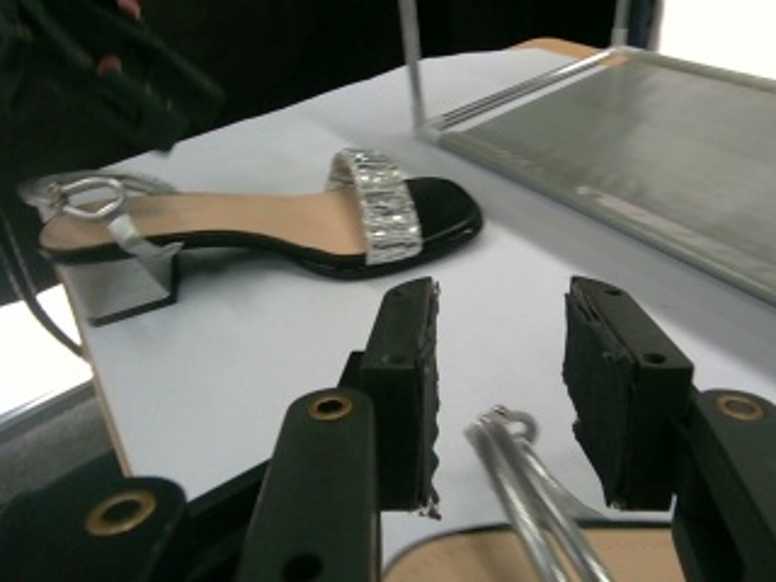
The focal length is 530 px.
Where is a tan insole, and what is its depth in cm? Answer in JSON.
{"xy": [314, 221], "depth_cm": 32.5}
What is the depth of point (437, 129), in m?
0.446
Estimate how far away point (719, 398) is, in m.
0.071
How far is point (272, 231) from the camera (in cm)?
30.8
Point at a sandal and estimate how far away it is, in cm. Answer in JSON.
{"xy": [367, 229], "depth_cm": 29.8}
